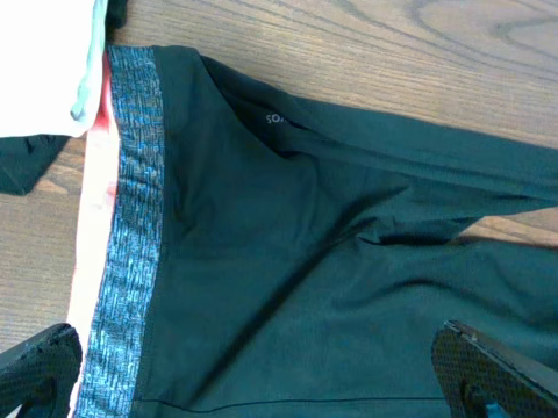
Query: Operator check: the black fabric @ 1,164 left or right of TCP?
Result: Left!
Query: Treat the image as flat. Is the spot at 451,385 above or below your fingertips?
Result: Below
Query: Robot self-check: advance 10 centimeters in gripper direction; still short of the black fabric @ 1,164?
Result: Yep
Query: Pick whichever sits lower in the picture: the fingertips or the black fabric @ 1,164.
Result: The fingertips
